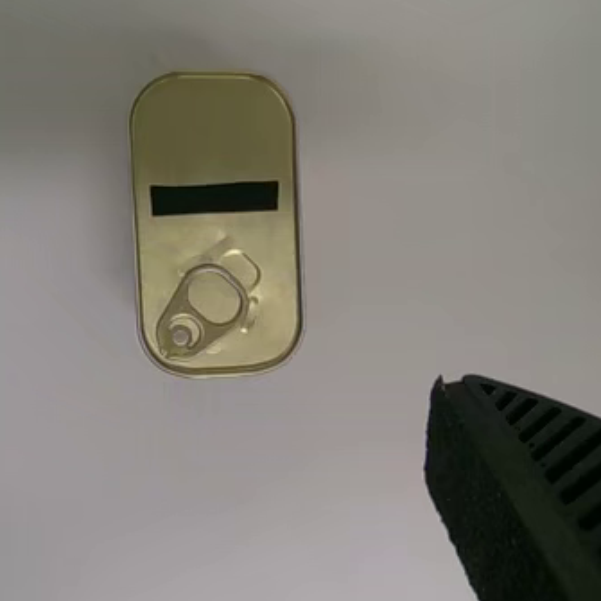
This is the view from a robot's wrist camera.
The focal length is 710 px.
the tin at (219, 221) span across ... 0.055 m
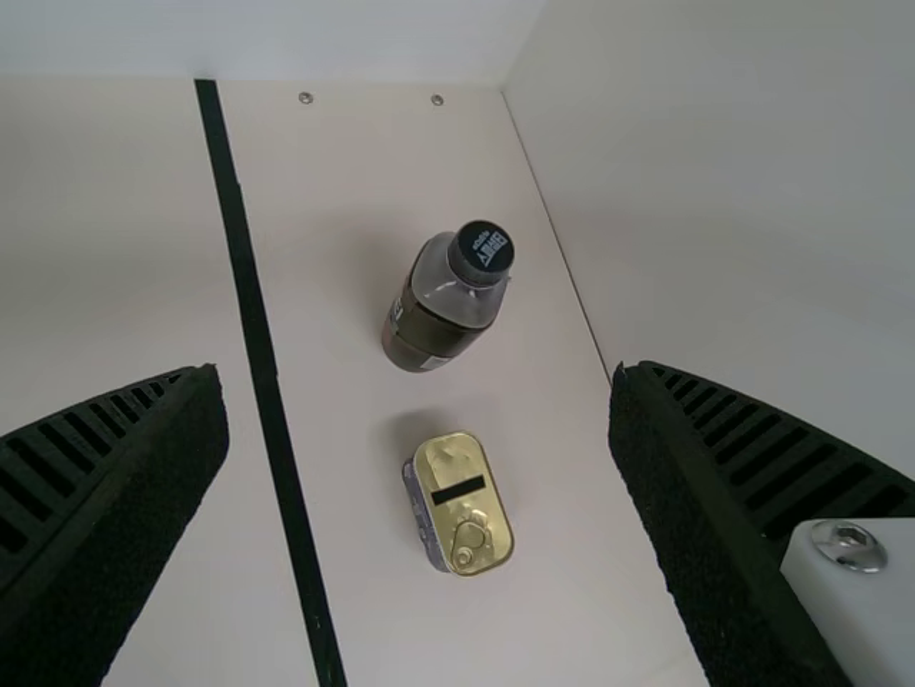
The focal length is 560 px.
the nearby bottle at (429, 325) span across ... 0.066 m
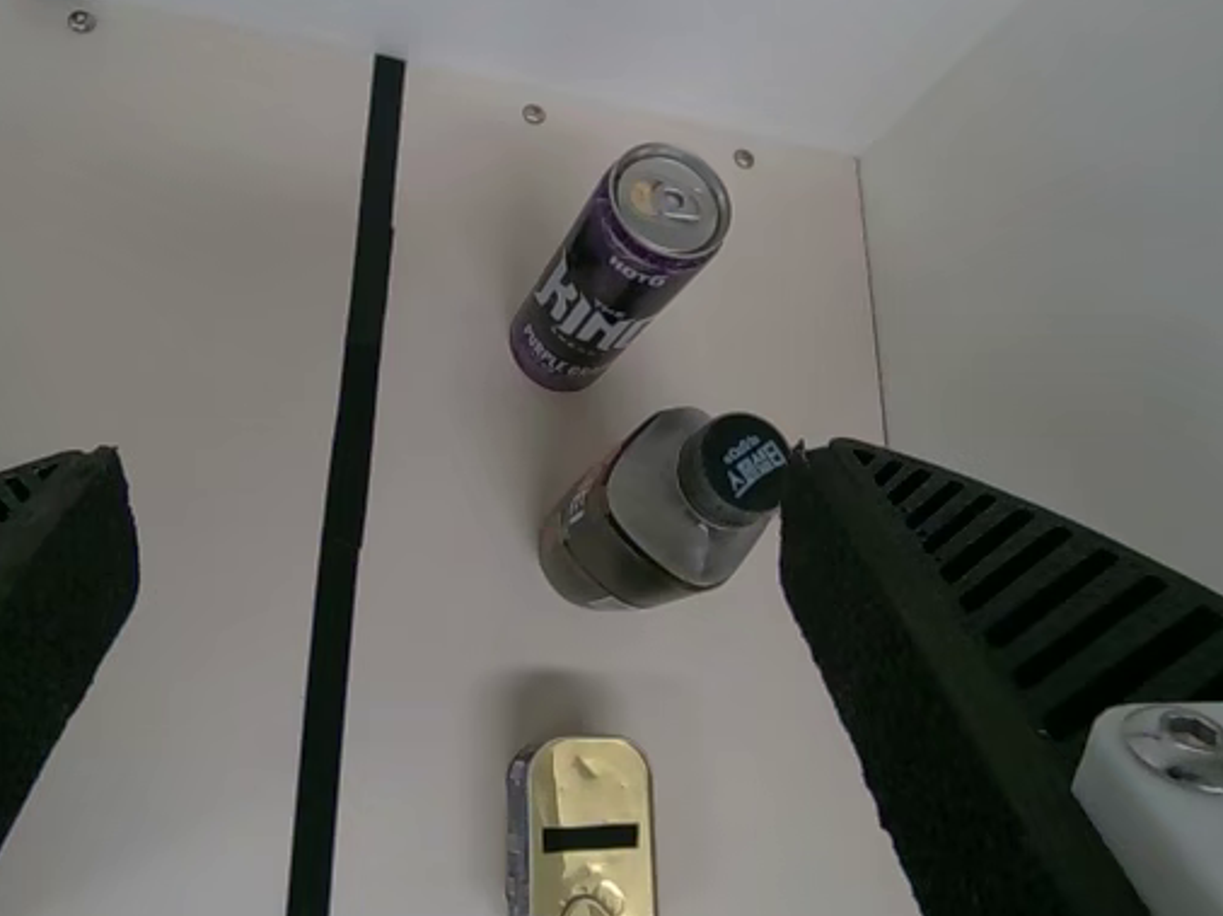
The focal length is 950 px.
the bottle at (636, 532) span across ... 0.066 m
